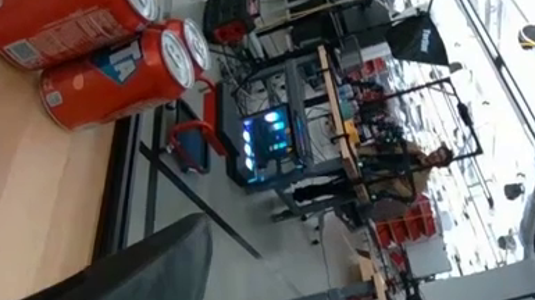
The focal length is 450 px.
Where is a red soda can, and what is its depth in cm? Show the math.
Location: (186, 29)
Endpoints: (173, 18), (209, 68)
Span in pixels = √((209 - 173)² + (68 - 18)²) = 62 px
True span ≈ 6.3 cm
Distance from the camera = focal length × true span / span in pixels = 450 × 6.3 / 62 = 45.7 cm
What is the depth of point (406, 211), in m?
3.293
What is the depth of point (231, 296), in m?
2.695
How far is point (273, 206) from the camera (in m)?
3.920
